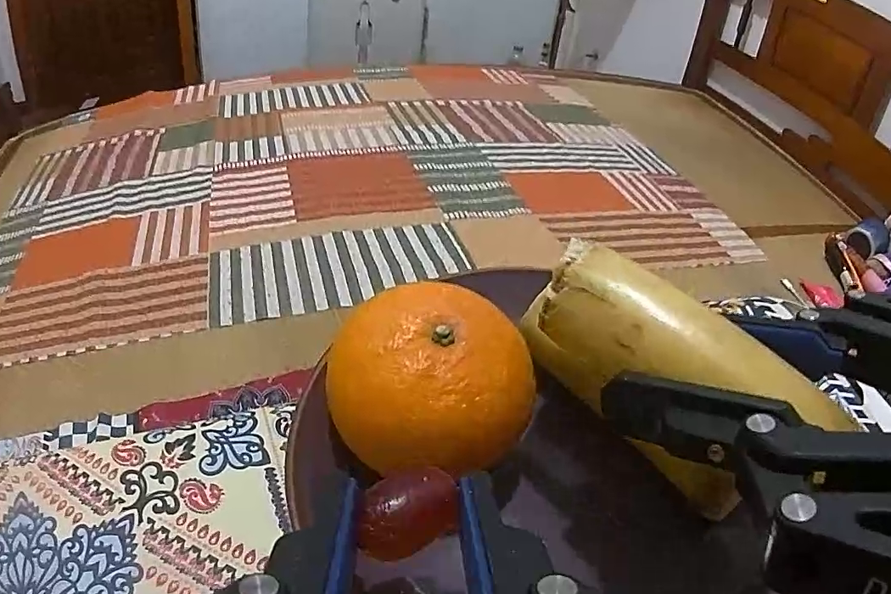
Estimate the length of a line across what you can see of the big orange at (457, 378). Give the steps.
True span ≈ 6.3 cm
Opposite edges: (326, 378), (533, 378)
Span in pixels = 533 - 326 = 207 px
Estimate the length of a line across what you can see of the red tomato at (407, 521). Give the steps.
True span ≈ 2.0 cm
Opposite edges: (407, 470), (407, 557)
Span in pixels = 557 - 470 = 87 px
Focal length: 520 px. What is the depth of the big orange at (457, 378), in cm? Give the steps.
Depth = focal length · true span / span in pixels = 520 · 6.3 / 207 = 15.8 cm
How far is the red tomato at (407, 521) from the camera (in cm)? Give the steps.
Depth = focal length · true span / span in pixels = 520 · 2.0 / 87 = 12.0 cm
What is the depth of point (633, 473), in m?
0.181
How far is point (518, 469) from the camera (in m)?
0.182
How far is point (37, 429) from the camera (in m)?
0.388
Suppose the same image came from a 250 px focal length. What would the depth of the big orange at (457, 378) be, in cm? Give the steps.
Depth = focal length · true span / span in pixels = 250 · 6.3 / 207 = 7.6 cm
